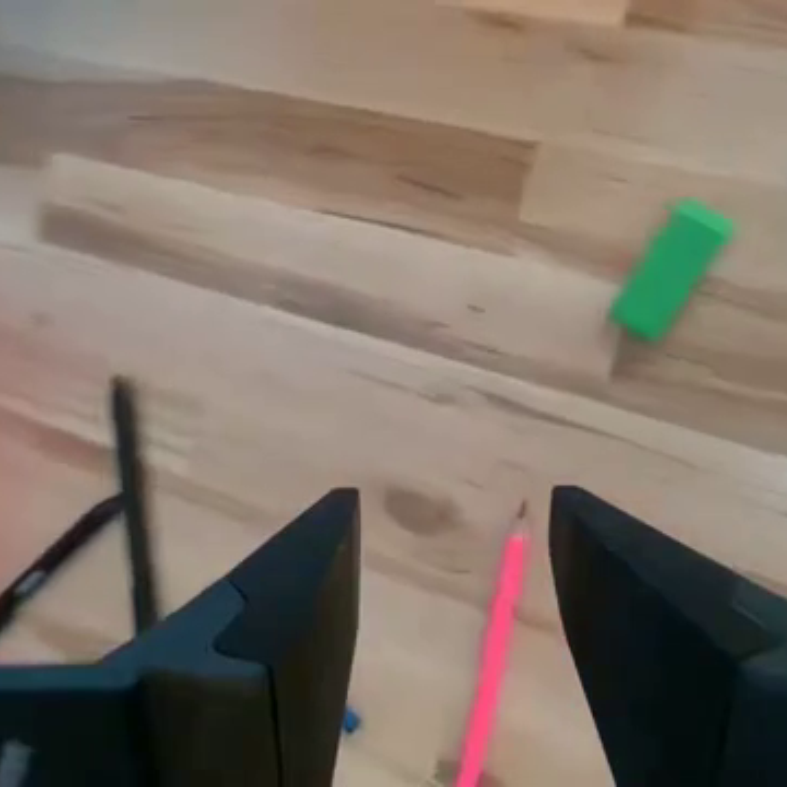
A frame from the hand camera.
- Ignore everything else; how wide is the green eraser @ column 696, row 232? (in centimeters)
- 2.0 cm
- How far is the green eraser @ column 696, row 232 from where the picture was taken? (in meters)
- 0.245 m
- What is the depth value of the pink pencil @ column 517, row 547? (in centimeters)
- 27.8 cm
